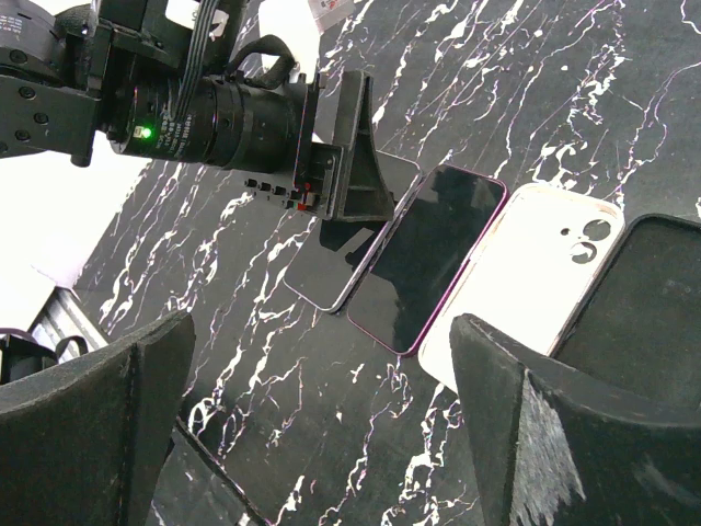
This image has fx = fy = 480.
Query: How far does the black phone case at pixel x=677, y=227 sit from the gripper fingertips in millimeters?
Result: around 242 mm
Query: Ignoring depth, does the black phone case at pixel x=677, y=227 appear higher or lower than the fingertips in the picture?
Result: higher
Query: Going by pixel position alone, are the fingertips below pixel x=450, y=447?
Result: no
